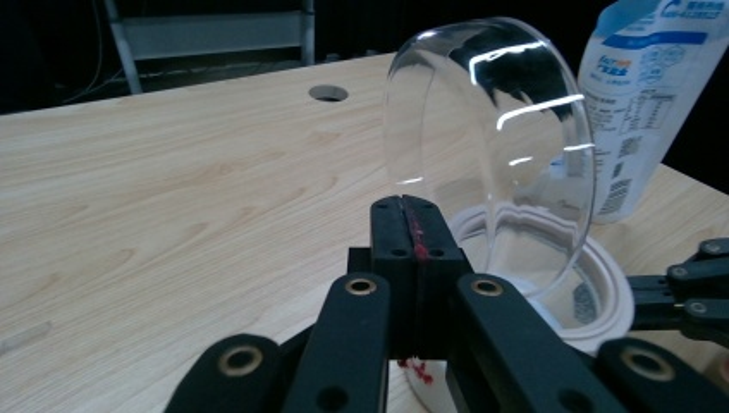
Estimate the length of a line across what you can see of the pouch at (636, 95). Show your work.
True span: about 8.4 cm
Endpoints: (581, 63), (684, 123)
Apparent span = sqrt((684 - 581)^2 + (123 - 63)^2) = 119 px
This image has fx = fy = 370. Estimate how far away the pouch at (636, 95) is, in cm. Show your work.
Distance from the camera = focal length * true span / apparent span = 370 * 8.4 / 119 = 26.1 cm
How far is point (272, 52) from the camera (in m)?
1.652
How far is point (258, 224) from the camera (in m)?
0.283
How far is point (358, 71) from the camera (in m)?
0.527
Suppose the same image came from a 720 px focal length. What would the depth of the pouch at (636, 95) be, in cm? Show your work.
Distance from the camera = focal length * true span / apparent span = 720 * 8.4 / 119 = 50.8 cm
